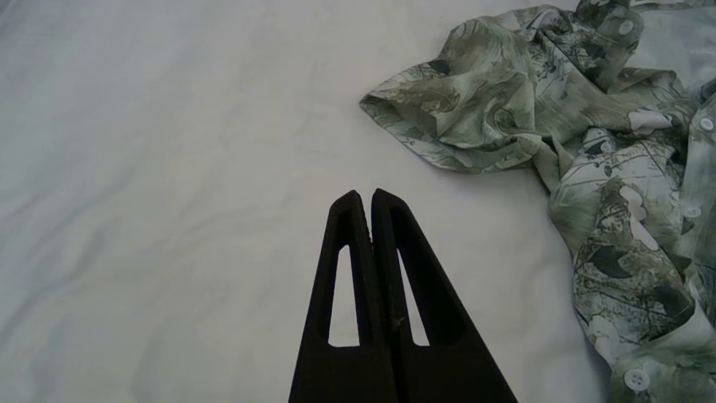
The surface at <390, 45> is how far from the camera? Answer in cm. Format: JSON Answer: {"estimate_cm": 49.7}
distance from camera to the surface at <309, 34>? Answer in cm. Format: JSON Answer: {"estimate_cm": 48.7}
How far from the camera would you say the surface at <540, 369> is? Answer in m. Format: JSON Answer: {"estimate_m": 0.324}
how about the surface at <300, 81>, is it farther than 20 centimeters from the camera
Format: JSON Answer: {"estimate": true}
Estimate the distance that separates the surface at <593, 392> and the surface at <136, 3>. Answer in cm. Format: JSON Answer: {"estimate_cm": 53.4}
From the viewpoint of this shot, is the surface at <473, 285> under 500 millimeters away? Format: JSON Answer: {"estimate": true}
